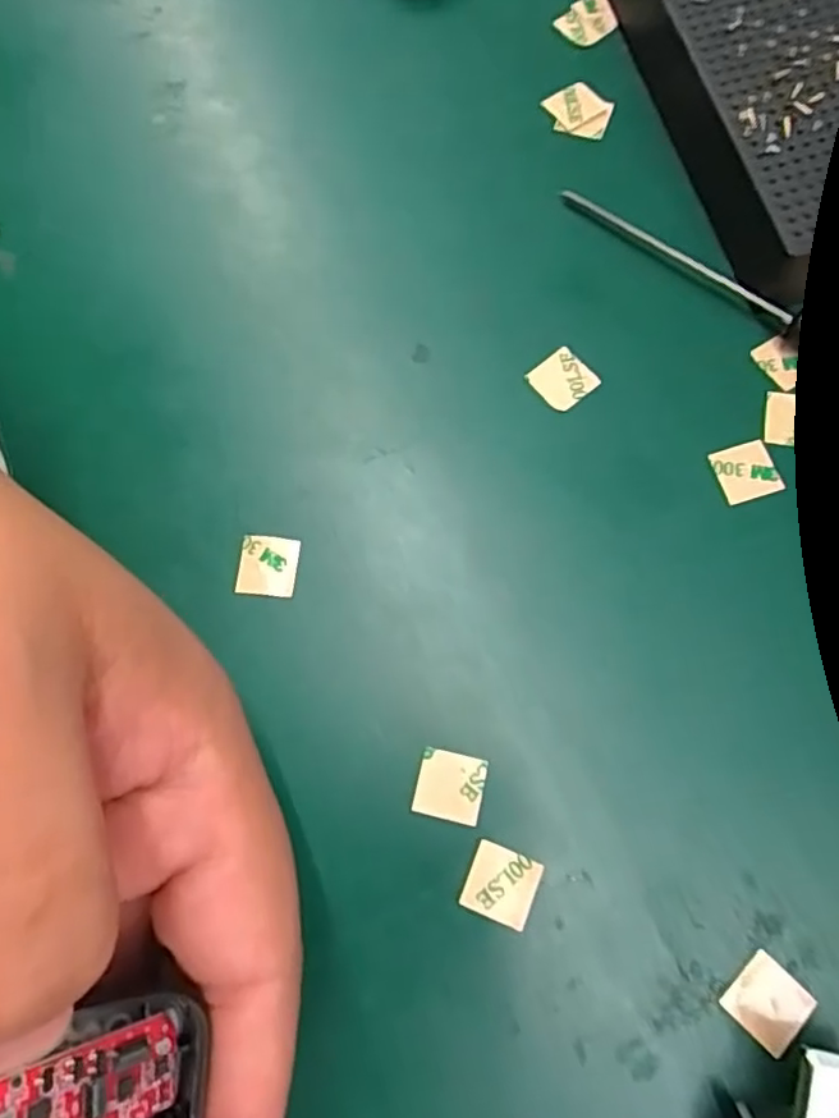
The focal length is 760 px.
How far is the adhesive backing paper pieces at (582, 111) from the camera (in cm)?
23.9
